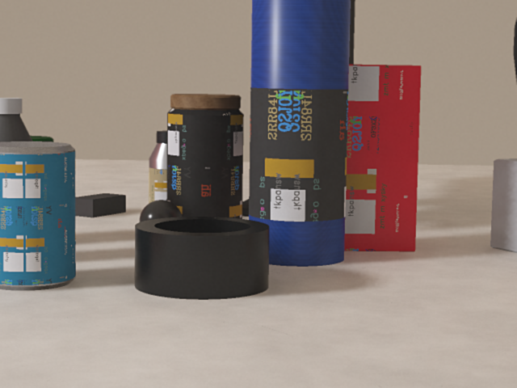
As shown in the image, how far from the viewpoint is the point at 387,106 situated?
3.368ft

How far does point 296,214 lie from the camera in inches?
37.40

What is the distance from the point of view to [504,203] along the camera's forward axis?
1.054m

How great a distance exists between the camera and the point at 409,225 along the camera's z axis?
104.0 cm

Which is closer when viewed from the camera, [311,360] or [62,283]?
[311,360]

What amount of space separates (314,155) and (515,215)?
0.226 metres

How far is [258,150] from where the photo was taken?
0.962 m

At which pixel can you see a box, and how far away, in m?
[382, 158], 1.032 m

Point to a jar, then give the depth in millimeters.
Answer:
(205,154), 1113 millimeters

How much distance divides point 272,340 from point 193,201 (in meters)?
0.443

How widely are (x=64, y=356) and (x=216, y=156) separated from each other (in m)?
0.492

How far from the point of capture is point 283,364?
635 millimetres

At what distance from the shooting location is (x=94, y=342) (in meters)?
0.681

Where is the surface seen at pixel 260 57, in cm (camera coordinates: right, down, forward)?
(0.2, -11.9, 95.3)

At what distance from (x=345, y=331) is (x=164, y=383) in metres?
0.166

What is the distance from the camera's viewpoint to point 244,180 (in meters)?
1.689

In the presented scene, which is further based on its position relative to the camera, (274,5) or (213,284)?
(274,5)

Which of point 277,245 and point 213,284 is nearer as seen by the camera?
point 213,284

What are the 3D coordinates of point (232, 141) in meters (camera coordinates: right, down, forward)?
(-0.027, -0.054, 1.124)
